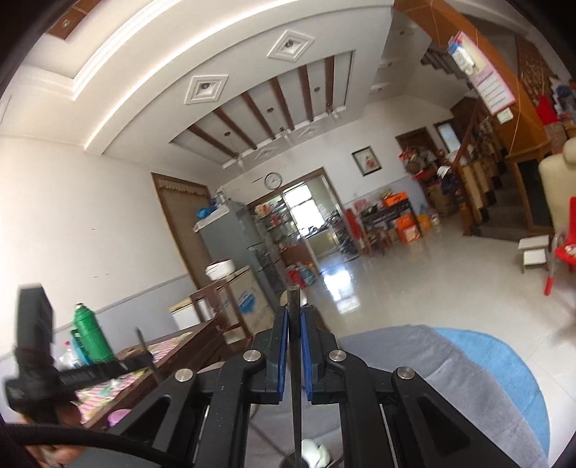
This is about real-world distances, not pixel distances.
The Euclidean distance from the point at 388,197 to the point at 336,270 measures 171 centimetres.
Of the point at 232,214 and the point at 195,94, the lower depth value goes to the point at 195,94.
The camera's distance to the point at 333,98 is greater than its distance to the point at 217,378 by 295 centimetres.
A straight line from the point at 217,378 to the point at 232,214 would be 300 centimetres long.
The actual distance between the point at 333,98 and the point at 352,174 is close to 169 centimetres.
